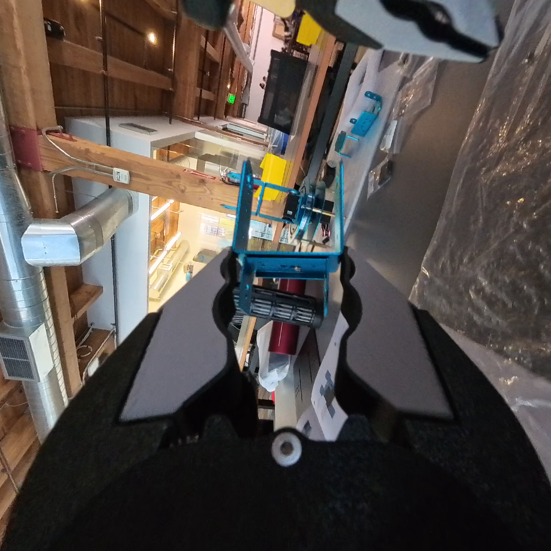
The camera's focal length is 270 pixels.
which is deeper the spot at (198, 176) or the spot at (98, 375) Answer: The spot at (198, 176).
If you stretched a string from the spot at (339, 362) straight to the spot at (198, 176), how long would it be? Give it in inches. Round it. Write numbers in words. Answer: One hundred twelve inches.
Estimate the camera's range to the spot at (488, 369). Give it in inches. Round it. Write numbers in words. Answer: Six inches.
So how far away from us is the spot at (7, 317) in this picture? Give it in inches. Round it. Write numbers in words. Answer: One hundred eleven inches.
